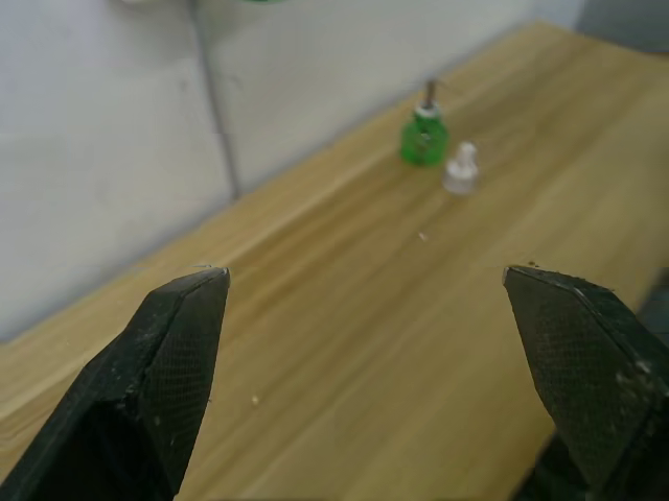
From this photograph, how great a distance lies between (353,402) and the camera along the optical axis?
256 millimetres

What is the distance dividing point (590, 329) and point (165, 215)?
0.332 m

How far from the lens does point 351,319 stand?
29.4 cm

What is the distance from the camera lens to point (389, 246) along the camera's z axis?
0.333 meters

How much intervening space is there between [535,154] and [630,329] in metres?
0.362

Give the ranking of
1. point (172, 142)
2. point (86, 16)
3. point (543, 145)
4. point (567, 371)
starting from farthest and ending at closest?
1. point (543, 145)
2. point (172, 142)
3. point (86, 16)
4. point (567, 371)

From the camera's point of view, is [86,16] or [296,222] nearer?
[86,16]

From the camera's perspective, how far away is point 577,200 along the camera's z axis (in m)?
0.342

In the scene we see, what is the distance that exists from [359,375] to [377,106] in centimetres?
30.8

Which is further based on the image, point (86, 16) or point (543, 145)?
point (543, 145)

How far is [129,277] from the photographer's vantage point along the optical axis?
34.4 cm

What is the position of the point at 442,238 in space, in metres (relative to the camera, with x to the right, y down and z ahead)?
(0.089, -0.006, 0.333)

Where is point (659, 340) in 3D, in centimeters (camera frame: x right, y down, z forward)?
(5.3, 1.5, 6.5)

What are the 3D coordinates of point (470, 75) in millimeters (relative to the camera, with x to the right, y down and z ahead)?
(171, -209, 503)

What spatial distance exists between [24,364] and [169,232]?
0.470 ft

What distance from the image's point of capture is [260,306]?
0.309m

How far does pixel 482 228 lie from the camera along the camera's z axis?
1.096ft

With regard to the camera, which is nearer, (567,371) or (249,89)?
(567,371)

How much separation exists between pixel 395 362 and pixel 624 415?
8.40 inches

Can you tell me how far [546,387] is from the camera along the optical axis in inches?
3.30

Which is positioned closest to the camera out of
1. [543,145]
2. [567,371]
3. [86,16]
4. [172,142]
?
[567,371]

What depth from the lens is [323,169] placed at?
1.338 ft

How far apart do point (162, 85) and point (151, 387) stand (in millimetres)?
264
